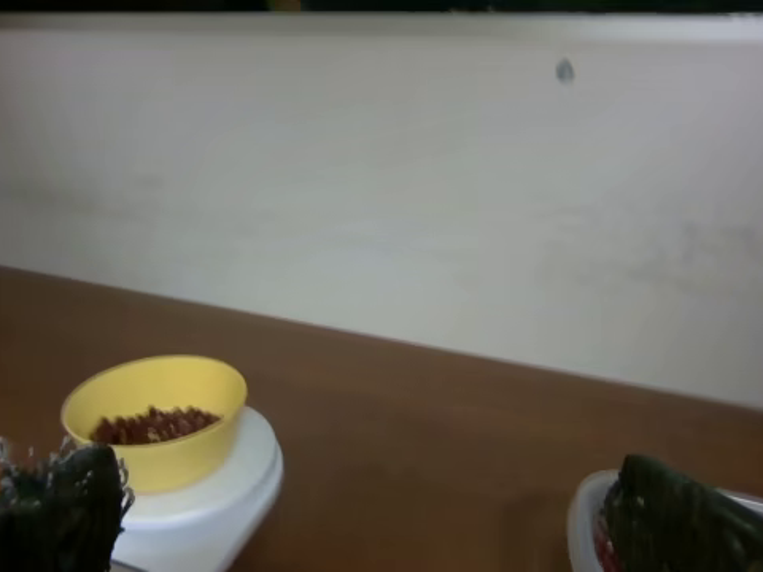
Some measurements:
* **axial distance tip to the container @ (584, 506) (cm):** 15
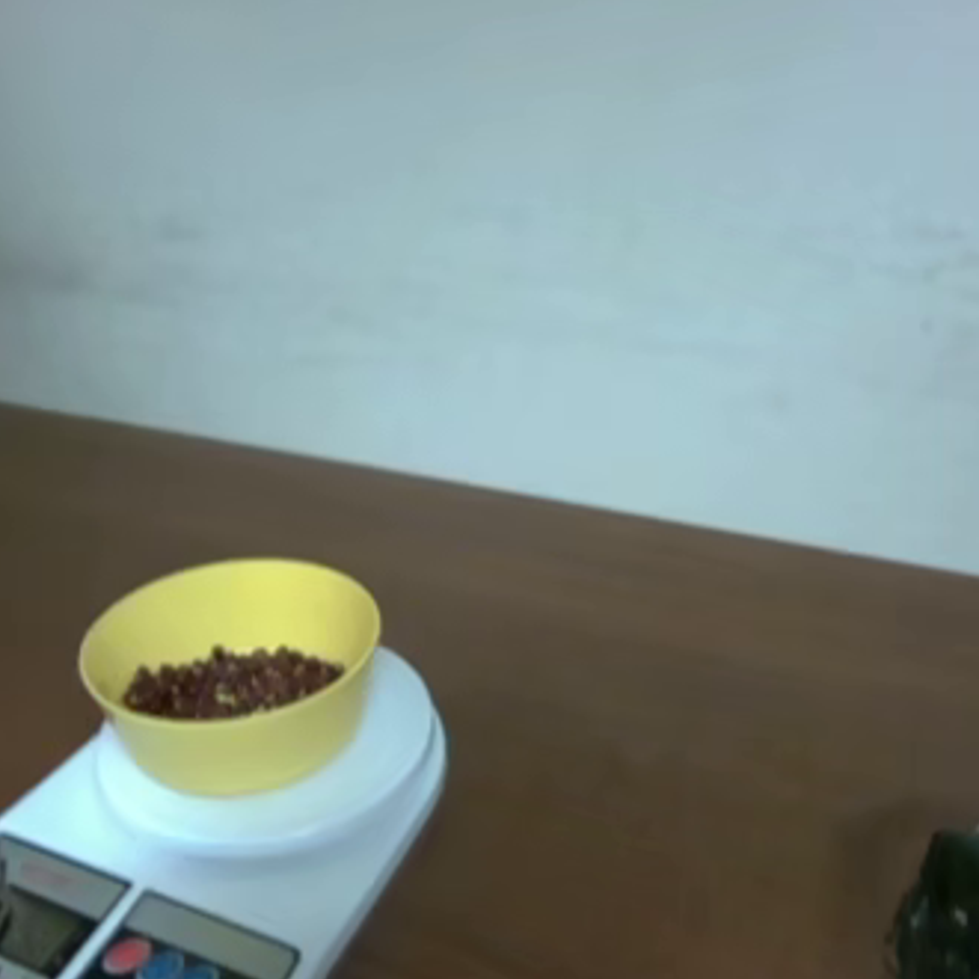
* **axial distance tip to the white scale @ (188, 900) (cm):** 19
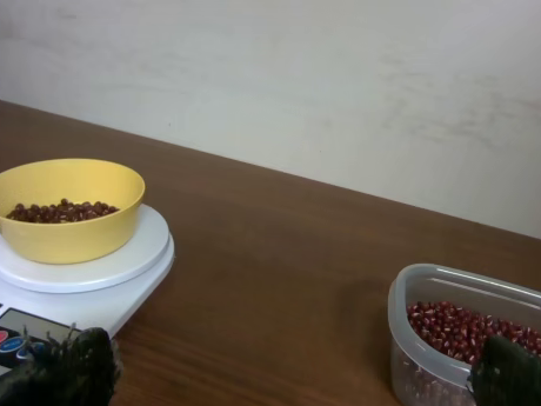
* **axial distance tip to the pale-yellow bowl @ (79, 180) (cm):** 27
